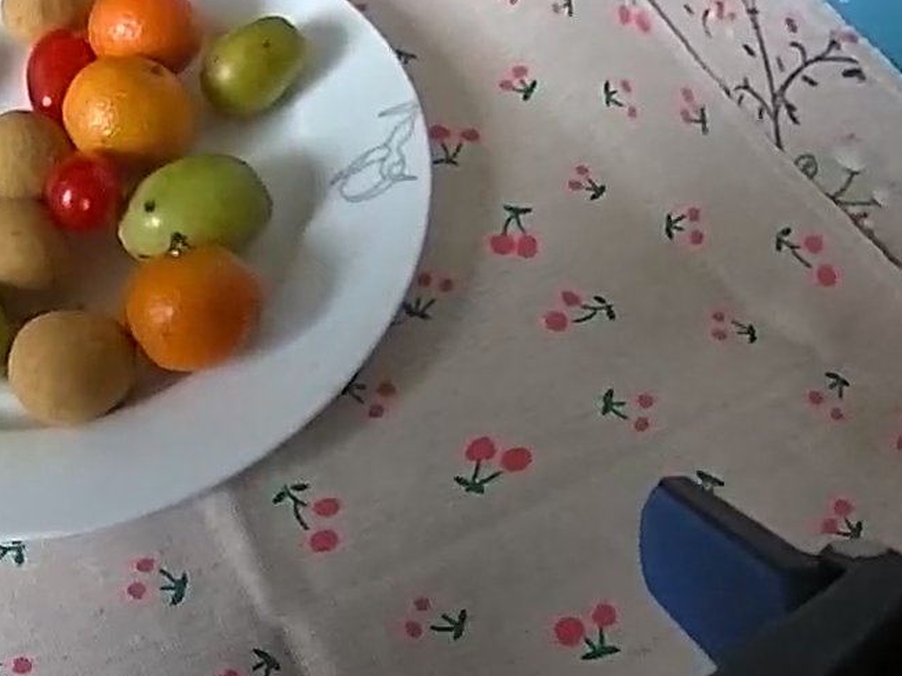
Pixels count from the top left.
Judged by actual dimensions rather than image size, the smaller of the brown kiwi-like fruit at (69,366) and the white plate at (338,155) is the brown kiwi-like fruit.
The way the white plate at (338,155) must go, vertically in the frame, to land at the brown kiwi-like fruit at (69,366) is down.
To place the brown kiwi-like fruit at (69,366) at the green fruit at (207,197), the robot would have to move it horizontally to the right in the image.
